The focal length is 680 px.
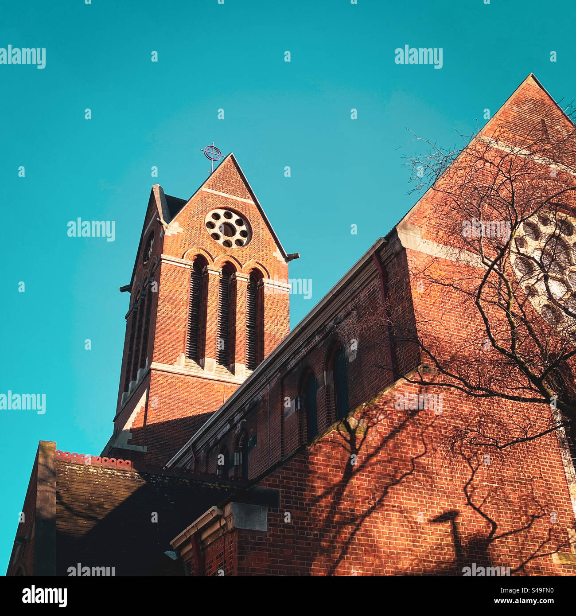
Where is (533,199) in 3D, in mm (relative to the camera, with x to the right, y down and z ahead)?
(3667, -1624, 10102)

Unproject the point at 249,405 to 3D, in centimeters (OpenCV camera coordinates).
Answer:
(-126, 320, 2223)

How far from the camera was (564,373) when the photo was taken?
44.3ft

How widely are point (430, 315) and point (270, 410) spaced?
26.7ft

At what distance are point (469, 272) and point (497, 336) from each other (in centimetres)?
193

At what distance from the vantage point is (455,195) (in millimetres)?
10531

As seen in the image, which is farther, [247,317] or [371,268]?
[247,317]

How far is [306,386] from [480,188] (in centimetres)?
984

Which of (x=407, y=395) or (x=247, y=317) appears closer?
(x=407, y=395)

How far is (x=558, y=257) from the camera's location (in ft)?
47.7

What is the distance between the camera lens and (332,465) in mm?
11414

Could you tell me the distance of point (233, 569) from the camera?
393 inches

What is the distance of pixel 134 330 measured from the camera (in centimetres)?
3634

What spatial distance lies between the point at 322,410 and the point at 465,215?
26.8ft

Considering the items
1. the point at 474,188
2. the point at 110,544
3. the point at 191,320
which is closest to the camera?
the point at 474,188

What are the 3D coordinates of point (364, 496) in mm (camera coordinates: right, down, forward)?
(1289, 3162, 11352)

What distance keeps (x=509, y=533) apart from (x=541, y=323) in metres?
3.84

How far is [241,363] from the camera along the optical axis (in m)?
32.8

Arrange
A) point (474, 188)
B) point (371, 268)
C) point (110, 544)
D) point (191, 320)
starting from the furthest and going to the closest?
point (191, 320)
point (371, 268)
point (110, 544)
point (474, 188)

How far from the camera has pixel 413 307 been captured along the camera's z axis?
543 inches

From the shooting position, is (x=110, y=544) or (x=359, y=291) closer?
(x=110, y=544)

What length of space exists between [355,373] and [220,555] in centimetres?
636

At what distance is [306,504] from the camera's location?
35.9 ft
